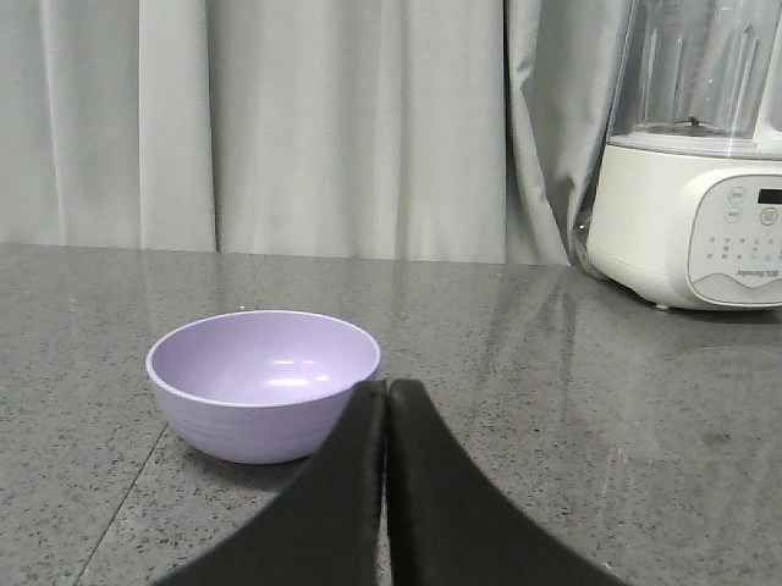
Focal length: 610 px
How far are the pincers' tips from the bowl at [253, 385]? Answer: Around 298 mm.
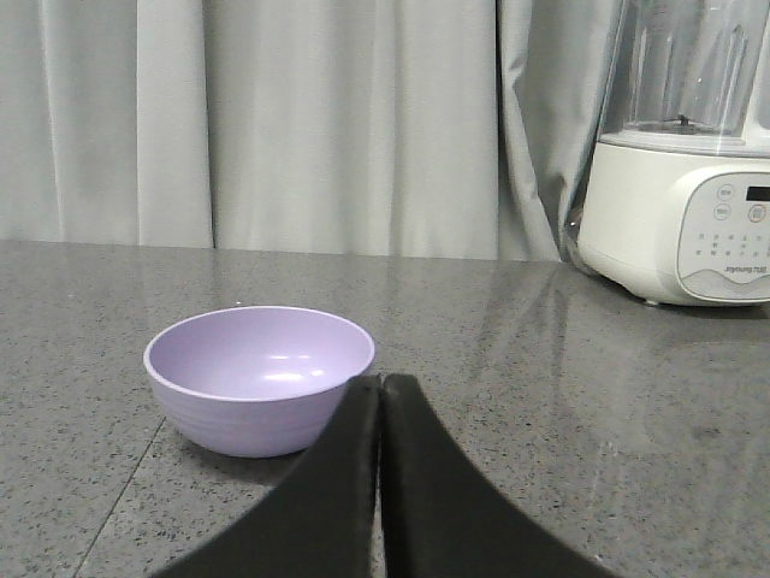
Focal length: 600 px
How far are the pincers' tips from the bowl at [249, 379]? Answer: Around 298 mm.
